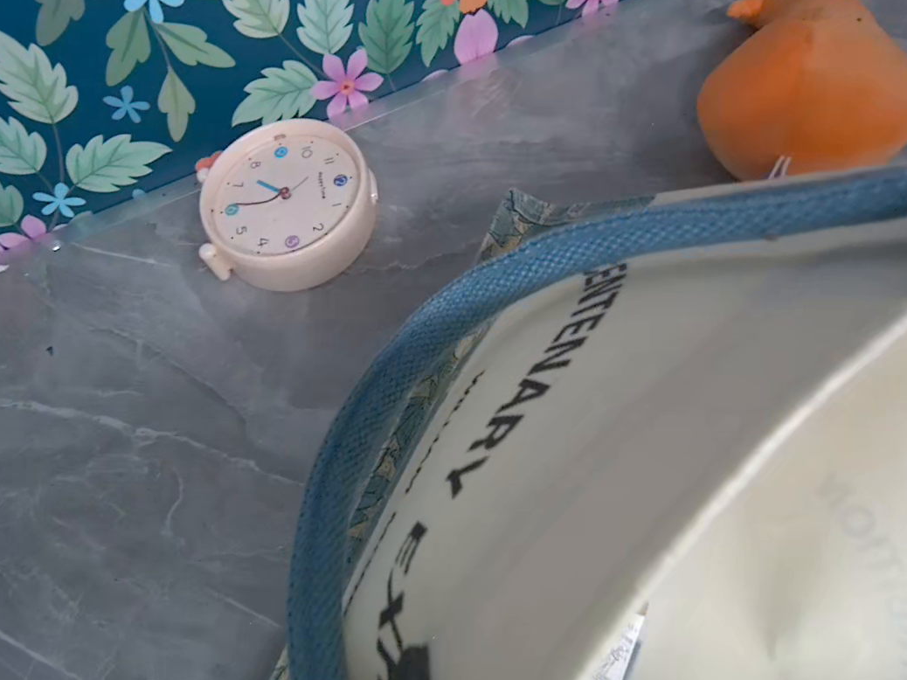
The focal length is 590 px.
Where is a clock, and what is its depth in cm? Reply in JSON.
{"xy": [291, 184], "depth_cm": 43.5}
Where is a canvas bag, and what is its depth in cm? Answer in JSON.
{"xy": [757, 436], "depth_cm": 7.0}
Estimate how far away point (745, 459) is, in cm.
7.0
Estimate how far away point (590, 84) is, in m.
0.496
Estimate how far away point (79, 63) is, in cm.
41.4
